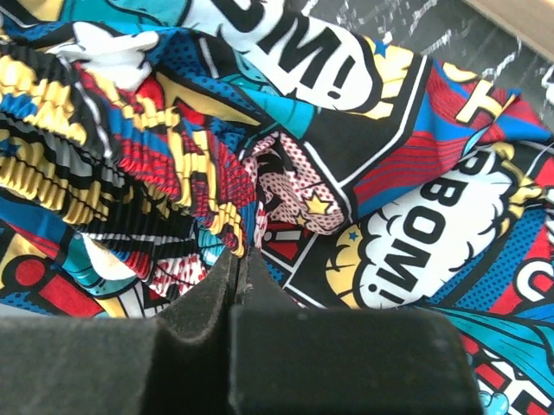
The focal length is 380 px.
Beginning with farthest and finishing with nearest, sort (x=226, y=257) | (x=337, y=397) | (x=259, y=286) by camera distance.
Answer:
(x=226, y=257)
(x=259, y=286)
(x=337, y=397)

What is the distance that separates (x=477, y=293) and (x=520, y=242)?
3.8 cm

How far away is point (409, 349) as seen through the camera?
0.105ft

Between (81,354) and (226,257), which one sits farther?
(226,257)

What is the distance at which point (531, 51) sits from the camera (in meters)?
0.271

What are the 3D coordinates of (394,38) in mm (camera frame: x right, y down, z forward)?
(98, -142, 318)

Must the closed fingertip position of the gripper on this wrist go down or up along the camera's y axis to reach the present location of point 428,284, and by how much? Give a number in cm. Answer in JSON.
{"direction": "down", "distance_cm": 2.4}

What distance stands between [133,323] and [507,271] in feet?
0.749

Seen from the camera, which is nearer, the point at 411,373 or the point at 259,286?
the point at 411,373

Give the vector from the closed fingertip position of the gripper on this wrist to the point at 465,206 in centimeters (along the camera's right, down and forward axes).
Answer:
(12.1, -2.0, 6.8)

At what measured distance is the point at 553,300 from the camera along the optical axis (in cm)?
21.0

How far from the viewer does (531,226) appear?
218 millimetres

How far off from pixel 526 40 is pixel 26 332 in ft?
1.094

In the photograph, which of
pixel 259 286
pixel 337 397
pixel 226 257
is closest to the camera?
pixel 337 397

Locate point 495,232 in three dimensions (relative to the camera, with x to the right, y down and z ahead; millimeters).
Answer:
(122, 14, 214)

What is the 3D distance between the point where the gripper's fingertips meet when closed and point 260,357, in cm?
11.7

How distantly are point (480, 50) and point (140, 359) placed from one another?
32.7 centimetres

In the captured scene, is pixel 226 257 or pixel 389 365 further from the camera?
pixel 226 257

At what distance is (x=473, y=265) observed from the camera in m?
0.213

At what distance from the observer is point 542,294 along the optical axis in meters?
0.211

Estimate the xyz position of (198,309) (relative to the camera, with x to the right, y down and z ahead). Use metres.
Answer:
(-0.018, 0.023, 0.083)

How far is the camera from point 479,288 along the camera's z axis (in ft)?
0.696

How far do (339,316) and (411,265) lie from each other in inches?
7.70

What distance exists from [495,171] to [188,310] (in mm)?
204

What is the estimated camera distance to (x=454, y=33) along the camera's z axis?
297mm

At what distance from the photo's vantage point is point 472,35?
0.290 meters

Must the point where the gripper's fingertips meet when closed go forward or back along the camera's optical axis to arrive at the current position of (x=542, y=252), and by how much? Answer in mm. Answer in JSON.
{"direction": "forward", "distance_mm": 66}
